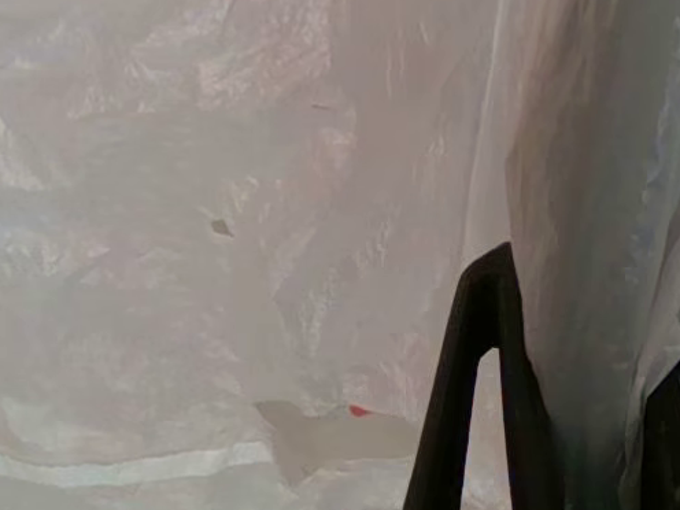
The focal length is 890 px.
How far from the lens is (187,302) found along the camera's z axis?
0.290 m

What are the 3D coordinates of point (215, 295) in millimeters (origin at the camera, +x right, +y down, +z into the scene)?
(-37, 13, 288)

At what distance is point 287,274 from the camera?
282 millimetres

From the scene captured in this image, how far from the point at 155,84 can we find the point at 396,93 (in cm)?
6.9

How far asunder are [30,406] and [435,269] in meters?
0.138

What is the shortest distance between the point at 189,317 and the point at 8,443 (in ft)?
0.244

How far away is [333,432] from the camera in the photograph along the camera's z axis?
29.1 centimetres

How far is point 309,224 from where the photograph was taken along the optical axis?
0.277 metres

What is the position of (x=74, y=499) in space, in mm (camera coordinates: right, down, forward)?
(-85, 80, 308)

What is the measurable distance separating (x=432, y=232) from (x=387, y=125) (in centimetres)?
3.4

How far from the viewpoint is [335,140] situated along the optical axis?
269 millimetres

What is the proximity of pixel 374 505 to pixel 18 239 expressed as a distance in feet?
0.449

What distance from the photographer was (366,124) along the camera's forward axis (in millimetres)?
267

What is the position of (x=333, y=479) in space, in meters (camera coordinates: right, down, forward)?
(-0.002, 0.073, 0.292)

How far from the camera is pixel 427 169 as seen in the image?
0.267 m

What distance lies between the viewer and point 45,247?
0.294 meters

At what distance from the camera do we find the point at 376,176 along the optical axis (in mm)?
270

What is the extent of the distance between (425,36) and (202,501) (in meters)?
0.167
